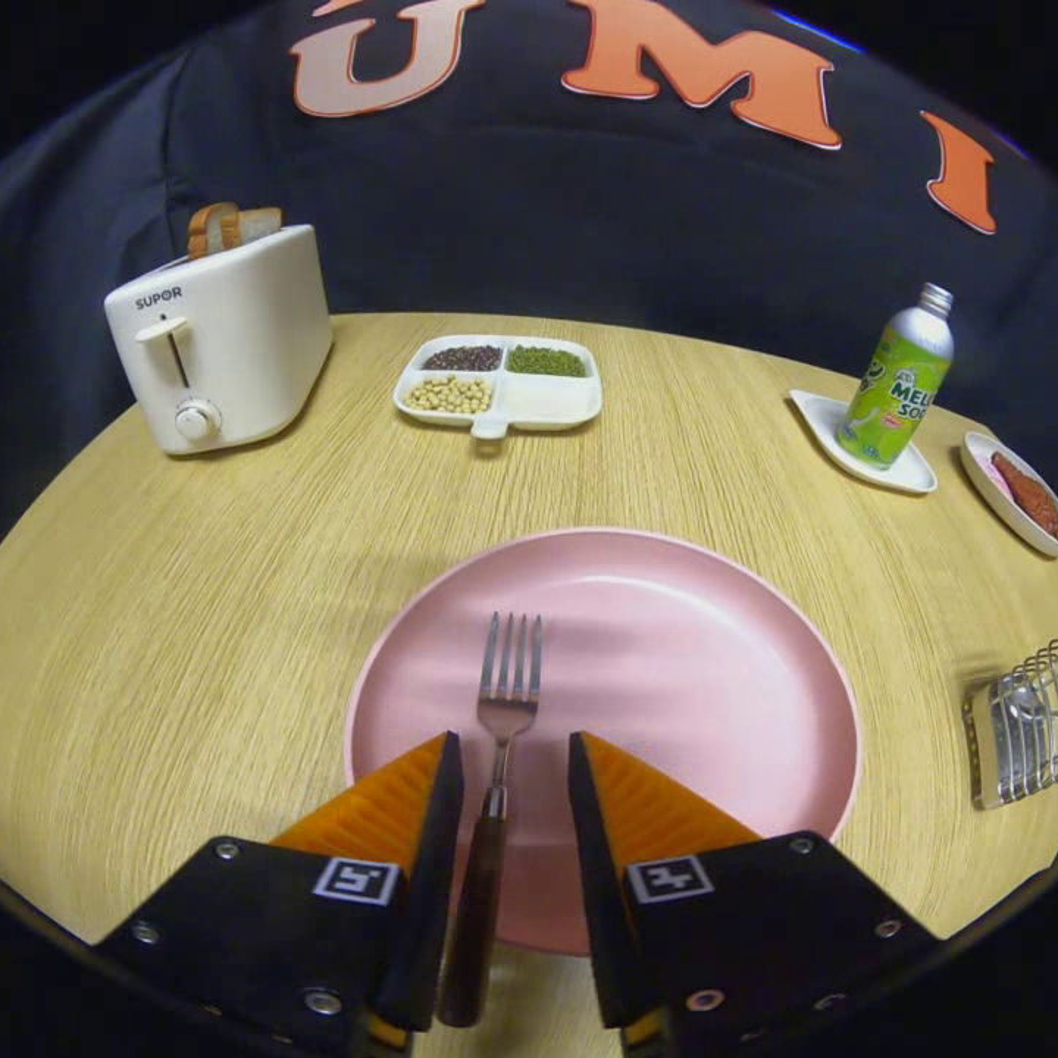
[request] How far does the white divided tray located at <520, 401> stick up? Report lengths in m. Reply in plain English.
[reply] The white divided tray located at <520, 401> stands 0.022m high.
